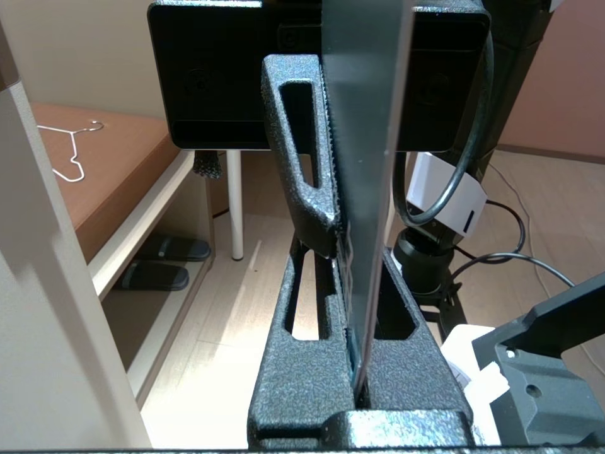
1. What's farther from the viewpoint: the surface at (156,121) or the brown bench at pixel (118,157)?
surface at (156,121)
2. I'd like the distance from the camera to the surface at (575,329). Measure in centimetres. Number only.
24.8
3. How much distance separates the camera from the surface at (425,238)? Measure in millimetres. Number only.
566
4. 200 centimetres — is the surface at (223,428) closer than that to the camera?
yes
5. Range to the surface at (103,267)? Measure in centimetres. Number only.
79.5
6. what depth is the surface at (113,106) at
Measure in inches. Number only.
43.7
